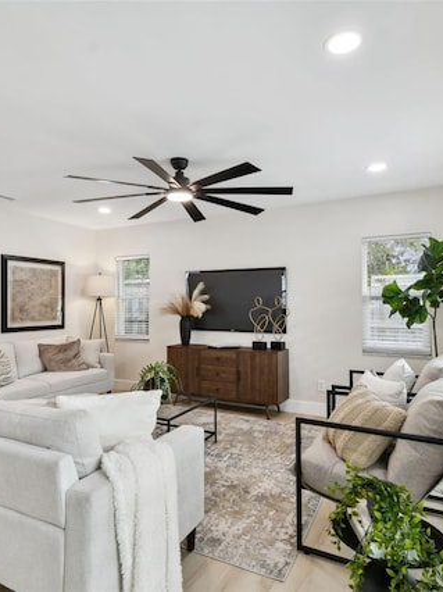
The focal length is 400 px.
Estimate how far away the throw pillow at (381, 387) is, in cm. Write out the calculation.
Edge pixels: (357, 380), (407, 397)
Actual size ~ 35.2 cm
Size in the image = sqrt((407 - 357)**2 + (397 - 380)**2) = 53 px
Depth = focal length * actual size / size in the image = 400 * 35.2 / 53 = 265.7 cm
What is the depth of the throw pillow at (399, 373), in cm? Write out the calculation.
Edge pixels: (385, 370), (413, 384)
Actual size ~ 25.0 cm
Size in the image = sqrt((413 - 385)**2 + (384 - 370)**2) = 31 px
Depth = focal length * actual size / size in the image = 400 * 25.0 / 31 = 322.6 cm
